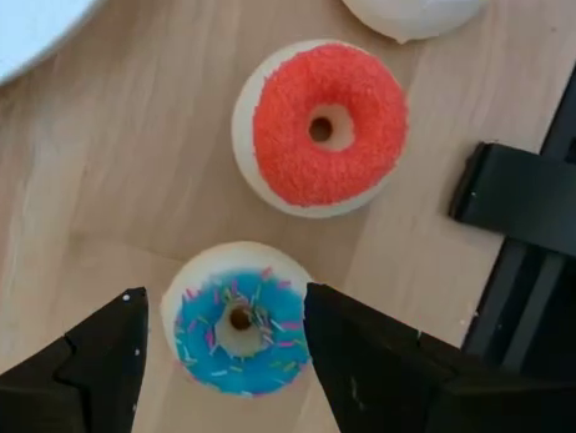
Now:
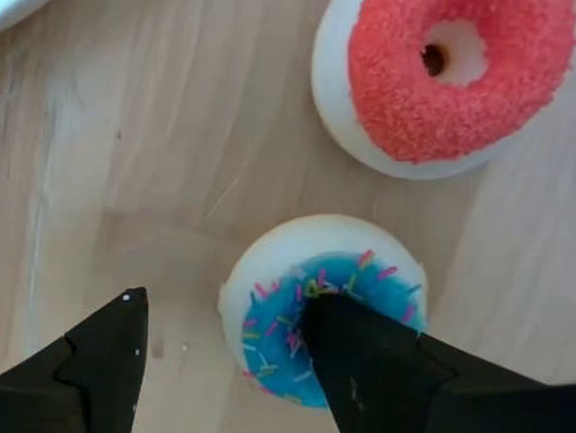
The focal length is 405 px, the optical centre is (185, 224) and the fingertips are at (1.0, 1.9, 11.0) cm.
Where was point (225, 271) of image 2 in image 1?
[166, 283]
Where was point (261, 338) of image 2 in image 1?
[186, 334]
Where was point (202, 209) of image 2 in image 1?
[150, 233]
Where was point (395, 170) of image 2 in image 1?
[293, 210]
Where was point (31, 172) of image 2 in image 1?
[13, 198]
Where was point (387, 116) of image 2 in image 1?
[279, 172]
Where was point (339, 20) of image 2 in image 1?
[247, 99]
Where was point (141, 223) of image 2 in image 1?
[101, 243]
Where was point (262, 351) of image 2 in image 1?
[186, 345]
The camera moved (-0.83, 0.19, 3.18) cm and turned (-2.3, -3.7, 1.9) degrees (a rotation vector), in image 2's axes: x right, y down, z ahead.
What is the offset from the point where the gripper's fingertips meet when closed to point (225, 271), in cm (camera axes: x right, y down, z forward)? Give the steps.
Same point in image 1: (166, 283)
Lens distortion: small
With the camera's turn undone = (166, 283) rotated by (2.3, 3.7, -1.9) degrees = (194, 267)
Parallax in x = 194 - 225 = -31 px
Pixels from centre = 194 - 185 = 9 px
Depth = (focal length * move right - pixels from centre * move ahead) / parallax = (405 * (-0.83) - 9 * 3.18) / (-31) = (-336.15 - 28.62) / (-31) = -364.77 / (-31) = 11.8 cm
Right of the camera = (x - centre x) * depth / focal length = (225 - 185) * 11.8 / 405 = 1.2 cm
Down from the camera = (y - centre y) * depth / focal length = (271 - 224) * 11.8 / 405 = 1.4 cm
Offset = (right, down, depth) - fingertips = (1.2, 1.4, 11.8) - (1.0, 1.9, 11.0) = (0.2, -0.5, 0.8) cm
Between the fingers? maybe
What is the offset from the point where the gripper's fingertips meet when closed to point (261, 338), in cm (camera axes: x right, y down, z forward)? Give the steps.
Same point in image 1: (186, 334)
Lens distortion: small
With the camera's turn undone = (186, 334) rotated by (2.3, 3.7, -1.9) degrees = (215, 316)
Parallax in x = 215 - 261 = -46 px
Pixels from centre = 215 - 185 = 30 px
Depth = (focal length * move right - pixels from centre * move ahead) / parallax = (405 * (-0.83) - 30 * 3.18) / (-46) = (-336.15 - 95.4) / (-46) = -431.55 / (-46) = 9.4 cm
Right of the camera = (x - centre x) * depth / focal length = (261 - 185) * 9.4 / 405 = 1.8 cm
Down from the camera = (y - centre y) * depth / focal length = (338 - 224) * 9.4 / 405 = 2.6 cm
Offset = (right, down, depth) - fingertips = (1.8, 2.6, 9.4) - (1.0, 1.9, 11.0) = (0.8, 0.7, -1.6) cm
Between the fingers? yes
